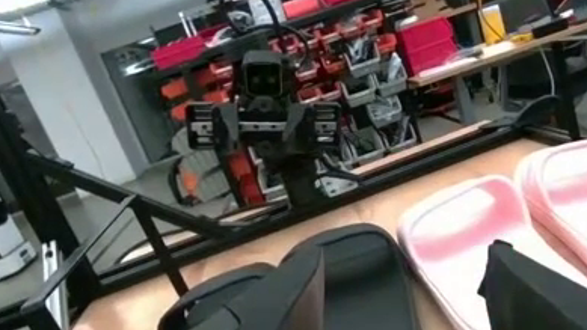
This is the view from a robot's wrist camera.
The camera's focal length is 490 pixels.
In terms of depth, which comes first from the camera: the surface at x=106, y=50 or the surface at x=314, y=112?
The surface at x=314, y=112.
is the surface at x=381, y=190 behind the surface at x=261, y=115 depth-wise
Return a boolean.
True
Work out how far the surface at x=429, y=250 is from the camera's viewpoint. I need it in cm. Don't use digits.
Thirty-eight centimetres.
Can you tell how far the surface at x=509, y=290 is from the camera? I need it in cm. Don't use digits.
Nine centimetres.
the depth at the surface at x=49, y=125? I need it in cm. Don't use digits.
Four hundred sixty-six centimetres.
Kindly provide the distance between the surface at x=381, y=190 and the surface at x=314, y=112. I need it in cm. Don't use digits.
Sixteen centimetres.
